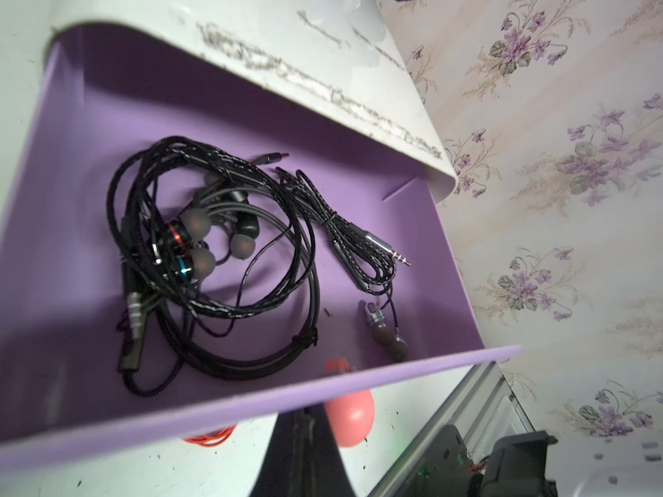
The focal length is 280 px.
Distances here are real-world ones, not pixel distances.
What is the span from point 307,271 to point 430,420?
1.197 ft

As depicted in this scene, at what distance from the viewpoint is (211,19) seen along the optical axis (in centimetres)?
8.8

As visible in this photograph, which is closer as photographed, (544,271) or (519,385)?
(544,271)

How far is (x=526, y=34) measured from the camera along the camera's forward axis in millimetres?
491

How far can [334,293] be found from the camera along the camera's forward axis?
16.1cm

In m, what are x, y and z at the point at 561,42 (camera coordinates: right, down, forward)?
(0.354, -0.301, 0.466)

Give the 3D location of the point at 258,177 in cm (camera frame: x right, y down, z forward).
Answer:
(-3.7, -3.3, 13.7)

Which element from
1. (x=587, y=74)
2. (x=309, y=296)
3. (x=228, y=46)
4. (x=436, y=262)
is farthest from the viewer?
(x=587, y=74)

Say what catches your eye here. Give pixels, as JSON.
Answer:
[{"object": "black earphones", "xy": [196, 224]}]

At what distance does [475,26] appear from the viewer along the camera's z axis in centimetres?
53.4

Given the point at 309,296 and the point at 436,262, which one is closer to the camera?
the point at 309,296

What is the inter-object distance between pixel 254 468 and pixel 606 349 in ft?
1.80

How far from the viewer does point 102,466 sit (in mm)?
178

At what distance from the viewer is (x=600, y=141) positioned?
1.488 feet

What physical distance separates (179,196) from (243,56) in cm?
5.9

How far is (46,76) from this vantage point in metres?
0.07

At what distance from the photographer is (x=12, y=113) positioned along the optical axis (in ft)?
0.76

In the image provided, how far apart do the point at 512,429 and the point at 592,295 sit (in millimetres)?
245
